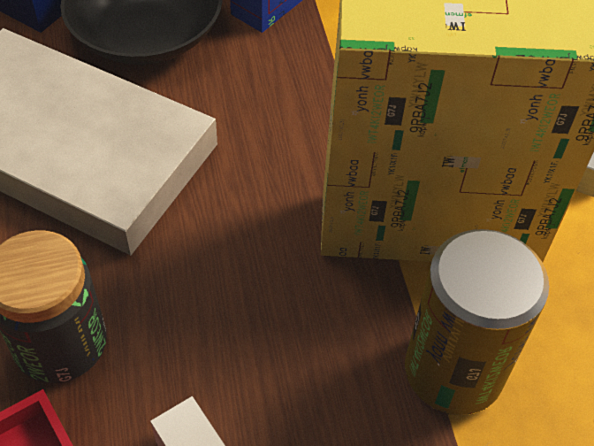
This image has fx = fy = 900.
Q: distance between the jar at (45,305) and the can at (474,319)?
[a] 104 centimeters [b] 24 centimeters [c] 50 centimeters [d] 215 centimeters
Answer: b
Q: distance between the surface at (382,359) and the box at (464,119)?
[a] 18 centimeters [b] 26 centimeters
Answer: a
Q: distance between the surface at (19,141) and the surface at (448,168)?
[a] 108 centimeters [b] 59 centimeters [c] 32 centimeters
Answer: c
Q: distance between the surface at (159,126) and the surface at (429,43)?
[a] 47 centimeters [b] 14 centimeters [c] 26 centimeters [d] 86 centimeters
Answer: c
